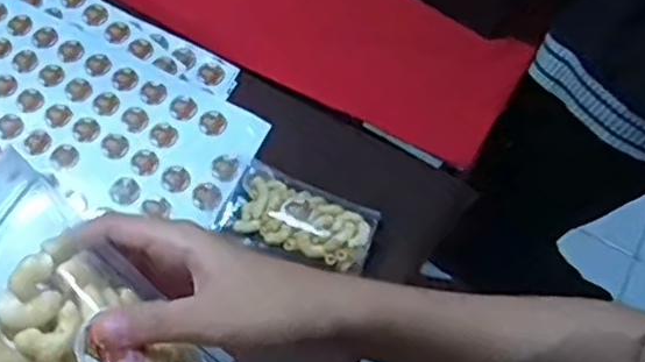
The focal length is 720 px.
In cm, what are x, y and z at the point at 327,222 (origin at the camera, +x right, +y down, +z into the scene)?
(0.2, 4.0, 72.4)

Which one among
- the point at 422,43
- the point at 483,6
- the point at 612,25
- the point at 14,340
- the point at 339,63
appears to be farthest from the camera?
the point at 339,63

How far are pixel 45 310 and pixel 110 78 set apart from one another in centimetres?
52.6

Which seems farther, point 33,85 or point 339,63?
point 339,63

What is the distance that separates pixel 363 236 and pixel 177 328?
41.7cm

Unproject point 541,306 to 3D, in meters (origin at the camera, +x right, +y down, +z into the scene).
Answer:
(0.116, 0.067, 0.428)

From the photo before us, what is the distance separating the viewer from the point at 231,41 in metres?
1.23

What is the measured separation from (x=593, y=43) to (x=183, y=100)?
0.43 m

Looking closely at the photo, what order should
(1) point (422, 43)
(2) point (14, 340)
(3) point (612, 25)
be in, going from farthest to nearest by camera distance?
(1) point (422, 43), (3) point (612, 25), (2) point (14, 340)

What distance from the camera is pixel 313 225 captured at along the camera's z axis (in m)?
0.72

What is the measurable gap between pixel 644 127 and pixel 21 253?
26.33 inches

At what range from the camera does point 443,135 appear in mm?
1122

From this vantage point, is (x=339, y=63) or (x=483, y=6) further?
(x=339, y=63)

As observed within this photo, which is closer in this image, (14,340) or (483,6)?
(14,340)

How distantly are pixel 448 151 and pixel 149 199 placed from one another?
20.59 inches

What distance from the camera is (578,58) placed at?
0.82 meters

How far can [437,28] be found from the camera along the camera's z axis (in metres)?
0.94

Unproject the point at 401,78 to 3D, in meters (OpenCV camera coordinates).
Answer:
(0.108, -0.149, 1.061)

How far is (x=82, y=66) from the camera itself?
2.602ft

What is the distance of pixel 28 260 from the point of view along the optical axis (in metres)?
0.31

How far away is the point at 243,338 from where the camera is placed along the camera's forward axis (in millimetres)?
333

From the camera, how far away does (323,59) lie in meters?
1.12

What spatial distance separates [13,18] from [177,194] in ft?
1.01
